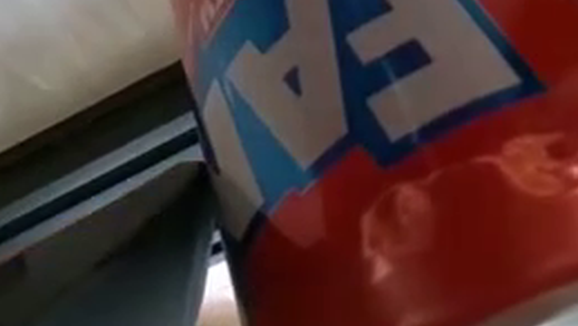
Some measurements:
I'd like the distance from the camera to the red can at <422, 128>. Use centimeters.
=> 8.6cm
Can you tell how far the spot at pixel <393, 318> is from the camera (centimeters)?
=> 8.0cm
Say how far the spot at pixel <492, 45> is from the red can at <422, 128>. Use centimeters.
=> 1.5cm
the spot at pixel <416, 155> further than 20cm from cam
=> no
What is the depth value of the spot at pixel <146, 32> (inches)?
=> 8.1in
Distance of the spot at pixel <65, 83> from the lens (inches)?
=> 8.4in
